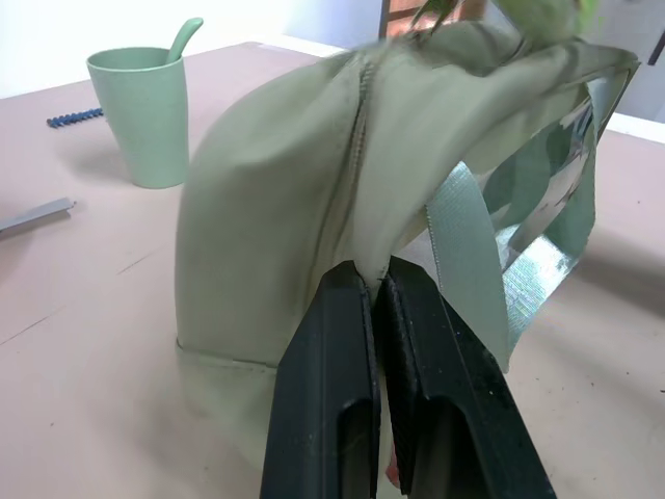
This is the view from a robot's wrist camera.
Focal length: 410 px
Query: If I'm looking through this camera, how far away is the spot at 267,191?
(A) 5.4 cm (B) 10.9 cm (C) 7.7 cm (D) 3.8 cm
Result: B
Query: If I'm looking through this camera, how far away is the spot at 64,134?
(A) 43.3 cm (B) 150.3 cm (C) 23.2 cm (D) 80.7 cm
Result: A
Query: If I'm looking through this camera, how far away is the spot at 183,320?
(A) 13.0 cm (B) 6.0 cm
Result: A
Query: If I'm looking through this camera, how far away is the spot at 28,341?
(A) 14.1 cm (B) 8.9 cm (C) 22.5 cm
Result: C
Query: If I'm looking through this camera, how far away is the spot at 109,106?
(A) 16.5 cm (B) 106.5 cm (C) 57.2 cm (D) 30.8 cm
Result: D
Query: If I'm looking through this camera, how far away is the spot at 227,387?
(A) 14.1 cm (B) 51.8 cm (C) 27.0 cm (D) 99.2 cm
Result: A
Query: What's the depth to the spot at 203,301?
(A) 20.2 cm (B) 7.7 cm (C) 32.5 cm (D) 12.5 cm
Result: D
